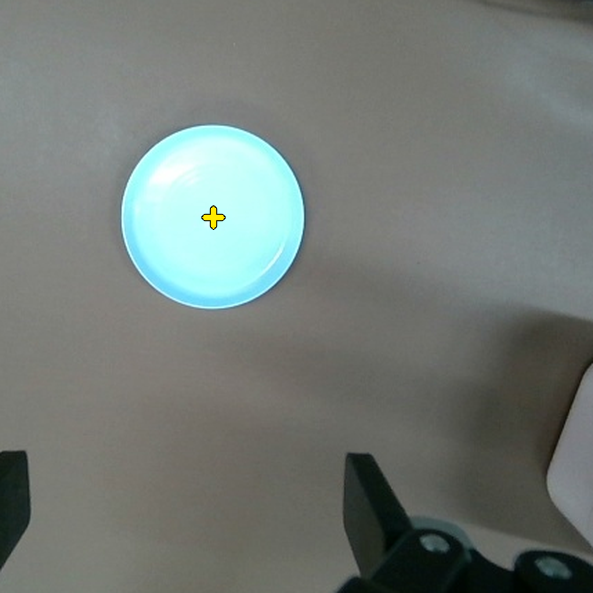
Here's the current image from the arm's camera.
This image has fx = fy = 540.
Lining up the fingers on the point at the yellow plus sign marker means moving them 0 cm to the right and 9 cm up.
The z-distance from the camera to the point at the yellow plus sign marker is 56 cm.
